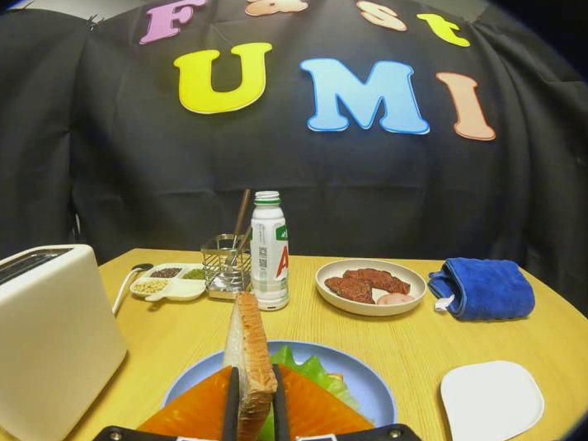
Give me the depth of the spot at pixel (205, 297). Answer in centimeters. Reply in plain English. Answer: 42.7 cm or so.
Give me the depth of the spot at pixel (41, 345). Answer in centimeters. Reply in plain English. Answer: 11.1 cm or so.
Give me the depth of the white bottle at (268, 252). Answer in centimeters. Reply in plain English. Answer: 38.9 cm or so.
